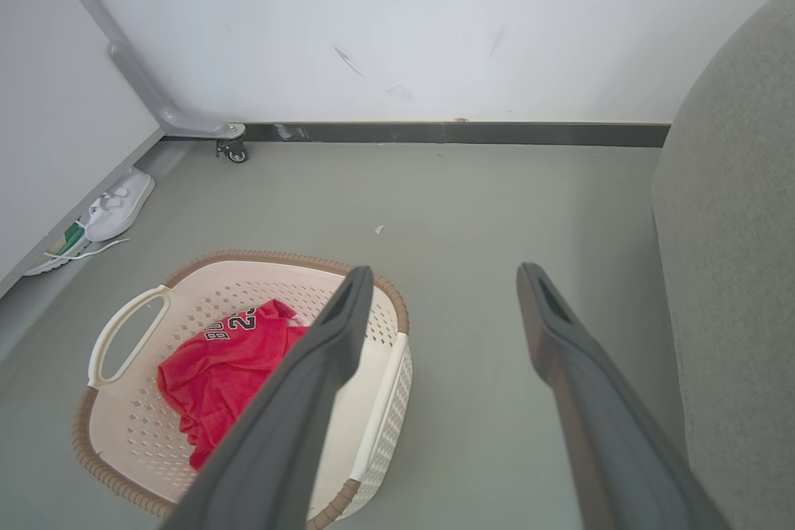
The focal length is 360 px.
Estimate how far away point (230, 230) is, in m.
0.644
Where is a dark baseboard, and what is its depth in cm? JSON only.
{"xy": [619, 135], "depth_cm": 60.5}
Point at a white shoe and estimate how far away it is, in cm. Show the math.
Position in the image: (115, 208)
Endpoints: (87, 238), (149, 176)
Apparent span = √((149 − 87)² + (238 − 176)²) = 88 px
Physical span ≈ 16.9 cm
Depth = focal length × physical span ÷ apparent span = 360 × 16.9 ÷ 88 = 69.1 cm
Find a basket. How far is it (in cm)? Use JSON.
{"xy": [132, 447], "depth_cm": 32.6}
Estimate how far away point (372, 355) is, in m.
0.450
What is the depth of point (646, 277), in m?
0.475
